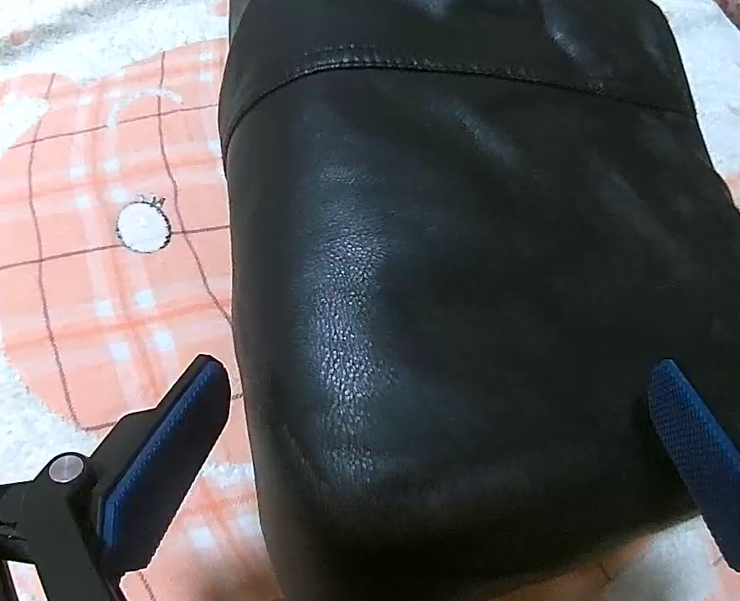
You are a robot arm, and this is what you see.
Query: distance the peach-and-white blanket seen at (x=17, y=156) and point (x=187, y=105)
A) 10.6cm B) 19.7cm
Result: A) 10.6cm
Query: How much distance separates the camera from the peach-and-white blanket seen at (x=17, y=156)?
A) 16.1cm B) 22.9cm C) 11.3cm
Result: B) 22.9cm
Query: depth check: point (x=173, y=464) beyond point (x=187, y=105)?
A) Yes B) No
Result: B) No
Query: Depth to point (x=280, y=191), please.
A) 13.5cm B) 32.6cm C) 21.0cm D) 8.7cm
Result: A) 13.5cm
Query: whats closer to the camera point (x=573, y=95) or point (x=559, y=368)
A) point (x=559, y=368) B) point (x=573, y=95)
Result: A) point (x=559, y=368)
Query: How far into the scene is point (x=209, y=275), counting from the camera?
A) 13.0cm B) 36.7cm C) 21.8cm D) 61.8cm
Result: C) 21.8cm
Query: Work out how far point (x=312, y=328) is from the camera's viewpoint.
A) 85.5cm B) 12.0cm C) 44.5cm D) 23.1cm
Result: B) 12.0cm
